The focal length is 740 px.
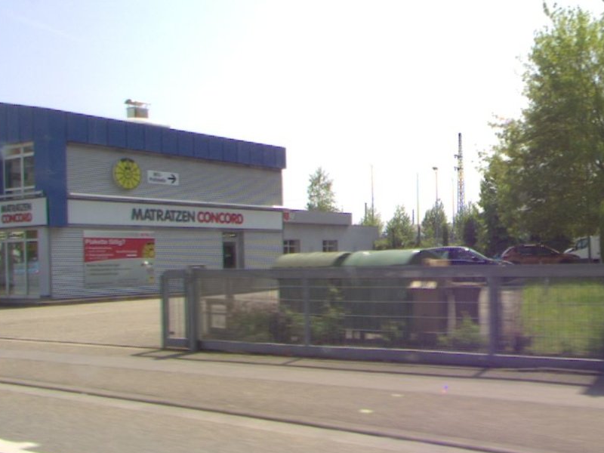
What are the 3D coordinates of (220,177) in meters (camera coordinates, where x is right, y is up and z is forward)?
(-3.42, 2.03, 34.38)

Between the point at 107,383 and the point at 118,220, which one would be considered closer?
the point at 107,383

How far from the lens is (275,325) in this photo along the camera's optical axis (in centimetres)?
1146

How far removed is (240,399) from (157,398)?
3.44 feet

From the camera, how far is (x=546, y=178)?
30.2m

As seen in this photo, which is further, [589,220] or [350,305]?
[589,220]

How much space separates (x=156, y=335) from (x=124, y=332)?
121 cm

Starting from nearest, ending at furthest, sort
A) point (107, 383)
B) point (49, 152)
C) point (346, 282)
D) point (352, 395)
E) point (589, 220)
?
1. point (352, 395)
2. point (107, 383)
3. point (346, 282)
4. point (49, 152)
5. point (589, 220)

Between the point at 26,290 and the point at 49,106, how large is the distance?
256 inches

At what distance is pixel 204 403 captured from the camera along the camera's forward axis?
27.2 feet

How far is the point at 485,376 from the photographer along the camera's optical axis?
8.37m

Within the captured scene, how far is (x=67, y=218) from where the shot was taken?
28.8 metres

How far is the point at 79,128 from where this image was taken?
2925cm

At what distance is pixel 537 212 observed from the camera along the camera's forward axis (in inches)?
1294

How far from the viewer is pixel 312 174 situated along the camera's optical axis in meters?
79.1

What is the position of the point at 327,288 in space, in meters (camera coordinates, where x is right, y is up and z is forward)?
(0.42, -0.93, 11.73)

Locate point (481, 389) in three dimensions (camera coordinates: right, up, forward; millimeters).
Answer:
(1929, -1702, 7789)

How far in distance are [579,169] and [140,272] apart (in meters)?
19.0

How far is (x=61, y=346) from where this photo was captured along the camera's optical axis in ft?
45.4

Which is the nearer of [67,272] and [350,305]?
[350,305]

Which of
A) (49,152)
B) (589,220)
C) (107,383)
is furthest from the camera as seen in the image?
(589,220)

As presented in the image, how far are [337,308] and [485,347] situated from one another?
2243 mm

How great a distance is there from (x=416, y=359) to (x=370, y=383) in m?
1.19
